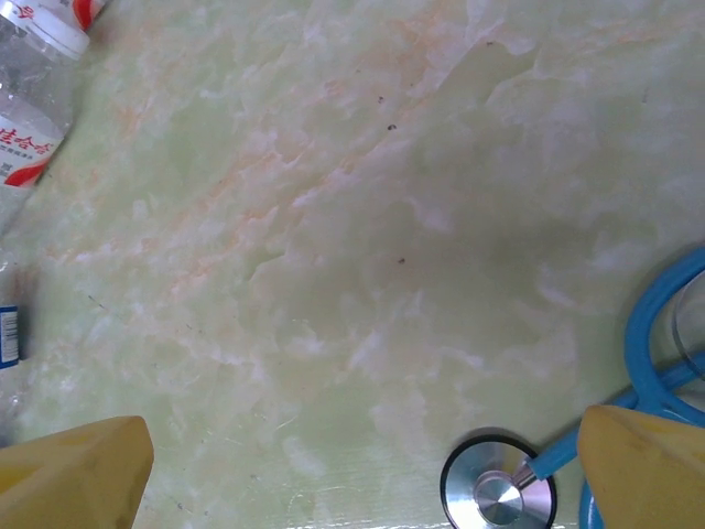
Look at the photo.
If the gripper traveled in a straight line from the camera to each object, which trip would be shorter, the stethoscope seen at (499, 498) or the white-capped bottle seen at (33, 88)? The stethoscope
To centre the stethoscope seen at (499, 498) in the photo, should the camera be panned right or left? Right
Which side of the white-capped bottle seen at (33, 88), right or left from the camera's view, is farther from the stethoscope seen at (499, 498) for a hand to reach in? Left
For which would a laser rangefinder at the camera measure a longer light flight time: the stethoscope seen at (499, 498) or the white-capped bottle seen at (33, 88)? The white-capped bottle
